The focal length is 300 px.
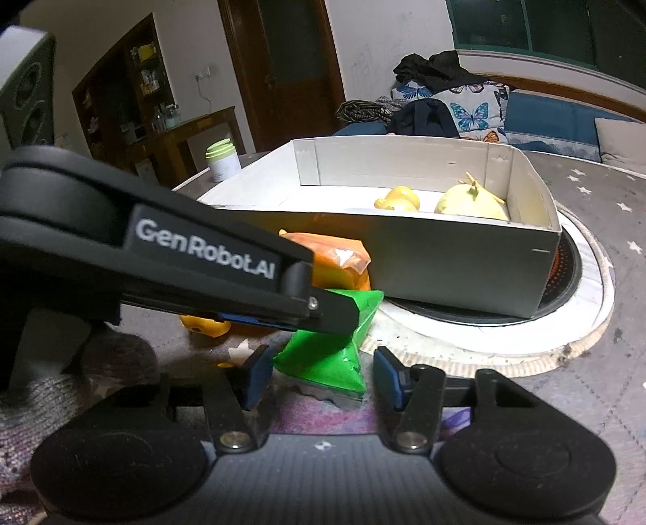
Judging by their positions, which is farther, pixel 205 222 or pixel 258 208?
pixel 258 208

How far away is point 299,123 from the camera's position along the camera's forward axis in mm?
2290

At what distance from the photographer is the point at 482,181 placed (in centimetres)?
29.8

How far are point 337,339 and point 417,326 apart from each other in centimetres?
7.0

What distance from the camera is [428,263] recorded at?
0.596 ft

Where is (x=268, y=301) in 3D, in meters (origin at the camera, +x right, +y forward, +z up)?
(-0.013, 0.072, -0.005)

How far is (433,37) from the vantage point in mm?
1329

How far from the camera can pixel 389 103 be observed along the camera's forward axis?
1.39m

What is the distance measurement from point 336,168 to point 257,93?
2307 mm

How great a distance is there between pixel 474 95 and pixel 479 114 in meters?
0.11

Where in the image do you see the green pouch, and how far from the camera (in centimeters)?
[323, 355], 15.2 centimeters

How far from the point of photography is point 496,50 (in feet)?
5.10

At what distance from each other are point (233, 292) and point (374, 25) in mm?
2159

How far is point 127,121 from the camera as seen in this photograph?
116.66 inches

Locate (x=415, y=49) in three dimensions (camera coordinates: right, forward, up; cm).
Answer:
(59.3, 142.8, 147.1)

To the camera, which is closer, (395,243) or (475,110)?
(395,243)

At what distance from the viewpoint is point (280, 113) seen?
229.8 cm

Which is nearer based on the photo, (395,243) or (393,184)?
(395,243)

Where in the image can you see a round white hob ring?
[582,323]
